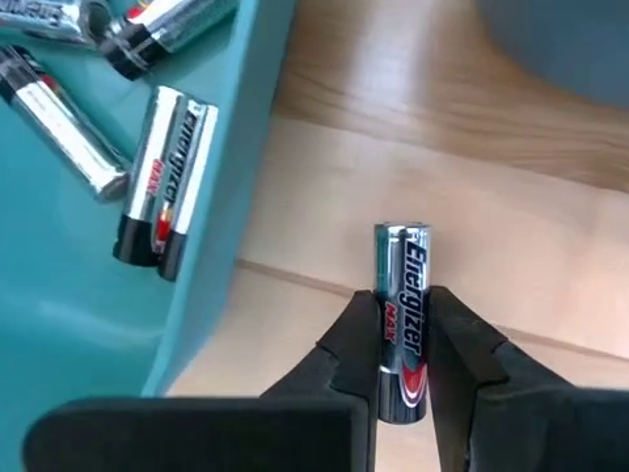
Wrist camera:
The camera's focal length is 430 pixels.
(1) How far is the surface at [533, 22] to the surface at [270, 213], in mm? Roughly is fine. Digits only.
Solution: 85
(2) Please report the distance between the lens and the surface at [439, 226]. Report lengths in mm. Roughly is fine. Digits only.
Solution: 119
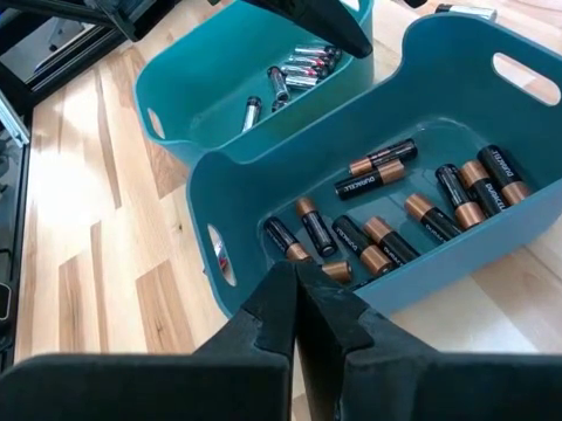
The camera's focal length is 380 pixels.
(3) How far is the surface at [362, 104] to the surface at [153, 108], in mm? Roughly is fine. Digits only.
Solution: 200
(4) Please report the distance between the lens and the surface at [357, 338]. Report lengths in mm. Roughly is fine. Digits only.
Solution: 64
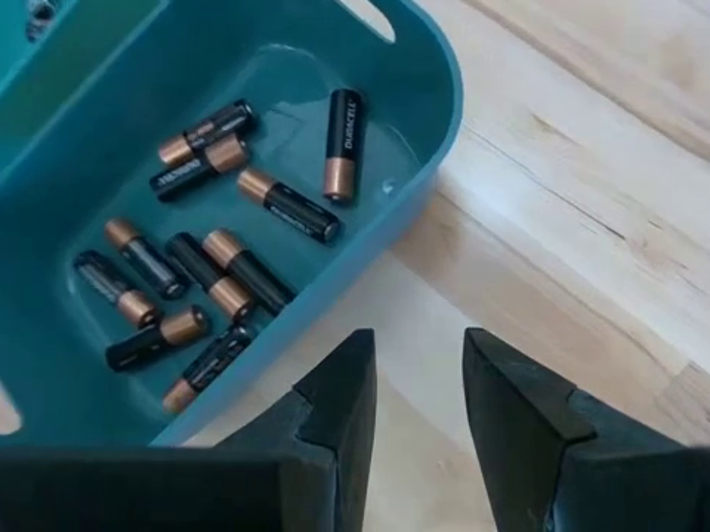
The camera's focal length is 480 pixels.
(5) How far is the surface at [543, 266] to the surface at [564, 191], in mm? Roughly is fine. Digits only.
Solution: 34
(6) Please report the distance between the lens and the surface at [317, 501]. Report lengths in mm. Roughly is fine. Digits only.
Solution: 51
